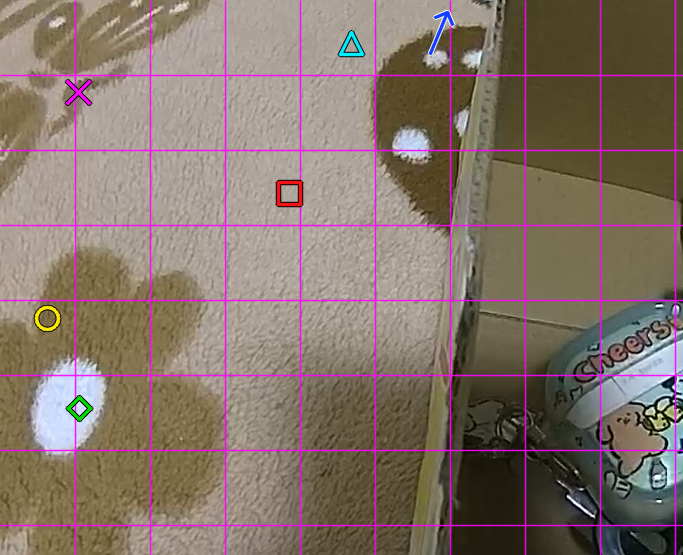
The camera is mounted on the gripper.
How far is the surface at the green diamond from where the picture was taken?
216 mm
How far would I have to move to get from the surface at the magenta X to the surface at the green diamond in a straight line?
170 mm
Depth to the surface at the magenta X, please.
303 mm
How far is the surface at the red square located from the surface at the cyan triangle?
93 mm
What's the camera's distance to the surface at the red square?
253 mm
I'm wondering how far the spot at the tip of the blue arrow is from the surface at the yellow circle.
230 mm
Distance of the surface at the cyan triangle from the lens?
297 mm
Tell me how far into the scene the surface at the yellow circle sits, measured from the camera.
235 mm
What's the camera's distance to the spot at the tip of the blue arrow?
306 mm
